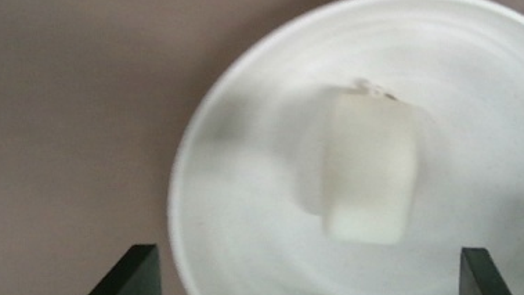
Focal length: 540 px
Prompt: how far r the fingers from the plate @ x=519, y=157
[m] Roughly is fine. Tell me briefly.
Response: roughly 0.13 meters

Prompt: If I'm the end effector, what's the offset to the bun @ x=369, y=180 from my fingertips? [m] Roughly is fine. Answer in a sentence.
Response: The bun @ x=369, y=180 is 0.02 meters right, 0.01 meters up and 0.07 meters forward.

